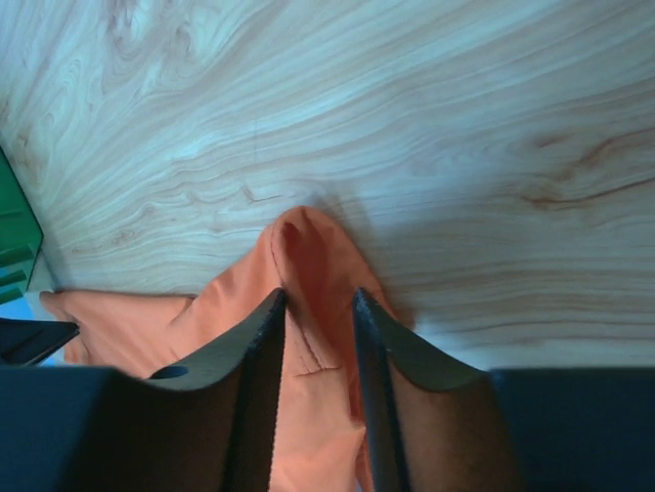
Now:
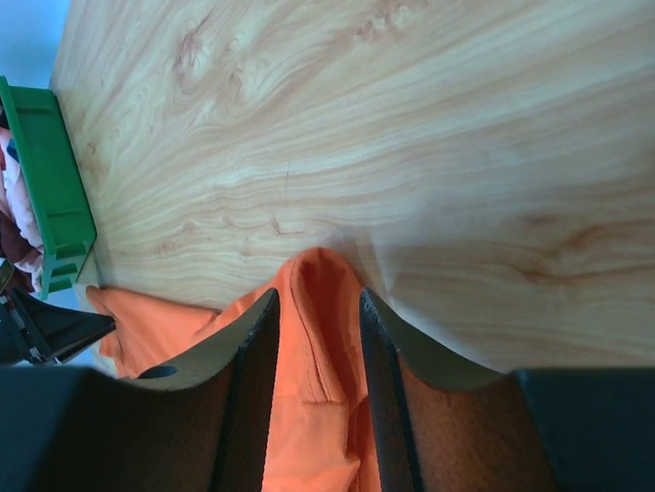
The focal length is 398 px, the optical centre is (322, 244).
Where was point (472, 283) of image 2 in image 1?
[475, 222]
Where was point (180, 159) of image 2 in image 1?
[129, 136]
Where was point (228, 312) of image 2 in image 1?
[206, 295]
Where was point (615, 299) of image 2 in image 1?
[635, 215]
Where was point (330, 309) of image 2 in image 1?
[320, 272]
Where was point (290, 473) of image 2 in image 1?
[293, 450]
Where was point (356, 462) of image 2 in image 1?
[362, 428]
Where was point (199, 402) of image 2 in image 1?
on the gripper
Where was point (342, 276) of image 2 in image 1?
[329, 235]
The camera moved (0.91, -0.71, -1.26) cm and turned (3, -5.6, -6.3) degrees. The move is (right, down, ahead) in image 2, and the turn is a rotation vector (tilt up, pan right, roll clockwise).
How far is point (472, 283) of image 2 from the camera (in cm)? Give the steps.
Match in image 1: (475, 222)
Lens distortion: small
Without the rotation = (475, 222) rotated by (-3, 5.6, 6.3) degrees = (522, 262)
Shift in x = 522 − 472 = 50 px
Pixels from centre = 522 − 322 = 200 px
Depth = (focal length × move right − pixels from centre × move ahead) ÷ shift = (398 × 0.91 − 200 × (-1.26)) ÷ 50 = (362.18 − (-252)) ÷ 50 = 614.18 ÷ 50 = 12.3 cm
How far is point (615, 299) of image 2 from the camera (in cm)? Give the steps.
Match in image 1: (635, 215)
Lens distortion: small
Without the rotation = (635, 215) rotated by (-3, 5.6, 6.3) degrees = (704, 274)
Shift in x = 704 − 615 = 89 px
Pixels from centre = 704 − 322 = 382 px
Depth = (focal length × move right − pixels from centre × move ahead) ÷ shift = (398 × 0.91 − 382 × (-1.26)) ÷ 89 = (362.18 − (-481.32)) ÷ 89 = 843.5 ÷ 89 = 9.5 cm
